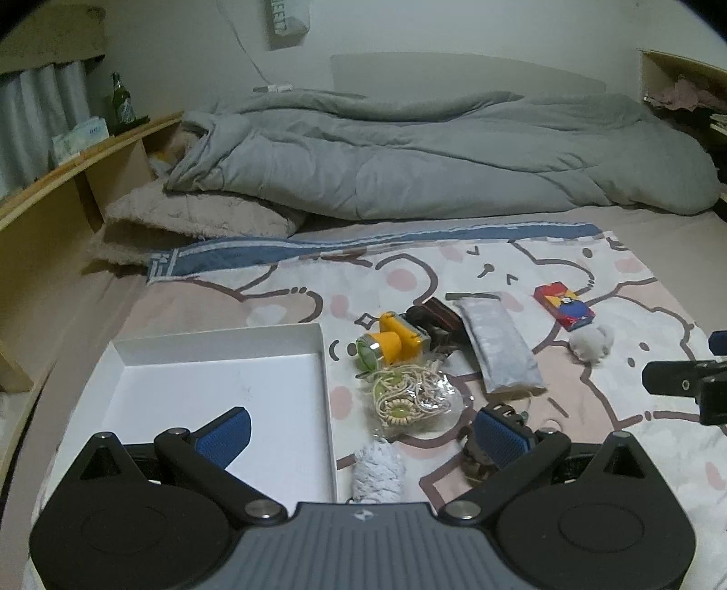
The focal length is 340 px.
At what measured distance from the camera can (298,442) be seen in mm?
344

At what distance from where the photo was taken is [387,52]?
34.19 inches

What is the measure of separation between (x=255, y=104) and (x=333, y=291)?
0.65m

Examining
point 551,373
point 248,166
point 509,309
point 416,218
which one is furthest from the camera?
point 416,218

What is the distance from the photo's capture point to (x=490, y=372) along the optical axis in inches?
14.24

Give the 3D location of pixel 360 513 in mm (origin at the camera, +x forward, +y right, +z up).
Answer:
(60, -1, -36)

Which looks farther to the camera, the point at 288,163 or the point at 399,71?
the point at 399,71

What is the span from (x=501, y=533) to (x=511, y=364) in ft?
1.13

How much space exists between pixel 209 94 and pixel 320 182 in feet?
2.45

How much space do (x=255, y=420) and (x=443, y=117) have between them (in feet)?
3.20

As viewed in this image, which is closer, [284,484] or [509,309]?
[284,484]

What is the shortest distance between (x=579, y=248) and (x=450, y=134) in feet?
1.40

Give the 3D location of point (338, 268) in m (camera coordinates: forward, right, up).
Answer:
(0.554, -0.041, 0.105)

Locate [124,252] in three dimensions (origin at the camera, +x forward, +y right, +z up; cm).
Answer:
(60.5, -53.1, 17.8)

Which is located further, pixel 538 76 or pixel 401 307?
pixel 538 76

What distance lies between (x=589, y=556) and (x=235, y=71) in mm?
1345

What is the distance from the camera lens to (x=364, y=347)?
0.40 m

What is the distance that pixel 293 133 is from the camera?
0.70m

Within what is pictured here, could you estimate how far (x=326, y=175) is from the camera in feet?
2.16

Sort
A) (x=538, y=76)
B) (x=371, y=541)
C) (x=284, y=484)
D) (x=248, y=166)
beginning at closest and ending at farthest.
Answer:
(x=371, y=541)
(x=284, y=484)
(x=248, y=166)
(x=538, y=76)

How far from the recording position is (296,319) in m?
0.49

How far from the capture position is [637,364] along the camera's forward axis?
361 mm

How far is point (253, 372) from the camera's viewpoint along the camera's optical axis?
421 millimetres
